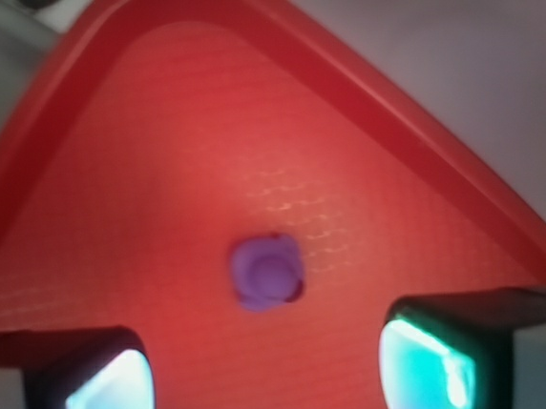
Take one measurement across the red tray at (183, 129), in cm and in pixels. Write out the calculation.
True span ≈ 17.7 cm
Edges: (156, 382), (388, 82)
Span in the image = √((388 - 156)² + (382 - 82)²) = 379 px
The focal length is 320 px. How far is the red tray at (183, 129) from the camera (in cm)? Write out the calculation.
Depth = focal length × true span / span in the image = 320 × 17.7 / 379 = 14.9 cm
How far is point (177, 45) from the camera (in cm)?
13.6
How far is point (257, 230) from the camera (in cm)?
15.0
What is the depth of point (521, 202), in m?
0.15
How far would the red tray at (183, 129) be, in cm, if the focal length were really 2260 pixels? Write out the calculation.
Depth = focal length × true span / span in the image = 2260 × 17.7 / 379 = 105.5 cm
